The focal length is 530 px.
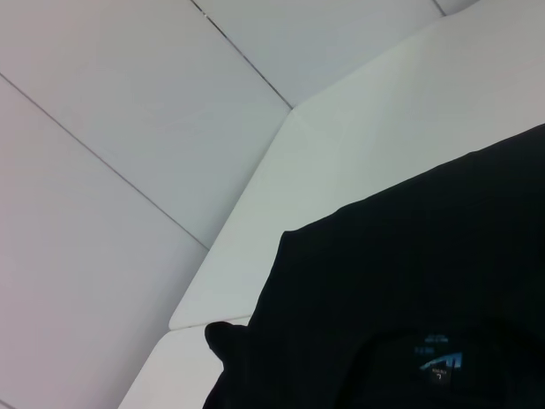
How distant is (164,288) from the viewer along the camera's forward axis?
955 mm

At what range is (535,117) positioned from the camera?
1.783ft

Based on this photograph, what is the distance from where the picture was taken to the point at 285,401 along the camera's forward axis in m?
0.49

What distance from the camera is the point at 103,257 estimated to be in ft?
2.97

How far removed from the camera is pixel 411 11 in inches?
36.56

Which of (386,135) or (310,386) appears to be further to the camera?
(386,135)

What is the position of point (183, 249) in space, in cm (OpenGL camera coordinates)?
(-16.5, -8.4, -99.5)

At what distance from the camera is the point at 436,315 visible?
44.4 centimetres

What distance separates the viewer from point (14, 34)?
882 millimetres

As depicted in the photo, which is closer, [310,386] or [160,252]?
[310,386]

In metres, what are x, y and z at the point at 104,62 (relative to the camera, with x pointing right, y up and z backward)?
(-0.300, 0.254, -0.963)

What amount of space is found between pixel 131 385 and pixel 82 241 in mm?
250

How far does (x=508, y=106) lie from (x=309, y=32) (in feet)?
1.72

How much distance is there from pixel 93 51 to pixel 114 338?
49.8cm

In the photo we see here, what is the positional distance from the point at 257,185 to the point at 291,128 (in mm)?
162

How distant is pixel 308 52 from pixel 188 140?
29.5 cm

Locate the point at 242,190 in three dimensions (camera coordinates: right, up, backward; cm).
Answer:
(-6.3, 2.9, -109.5)

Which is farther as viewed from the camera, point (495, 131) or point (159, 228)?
point (159, 228)

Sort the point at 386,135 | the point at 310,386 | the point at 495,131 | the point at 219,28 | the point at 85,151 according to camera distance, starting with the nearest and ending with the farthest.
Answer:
the point at 310,386 → the point at 495,131 → the point at 386,135 → the point at 85,151 → the point at 219,28

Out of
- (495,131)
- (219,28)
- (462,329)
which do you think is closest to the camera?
(462,329)

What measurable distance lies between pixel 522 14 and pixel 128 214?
689mm

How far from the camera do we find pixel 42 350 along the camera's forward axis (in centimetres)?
81.2

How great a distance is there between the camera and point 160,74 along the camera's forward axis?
102.2cm
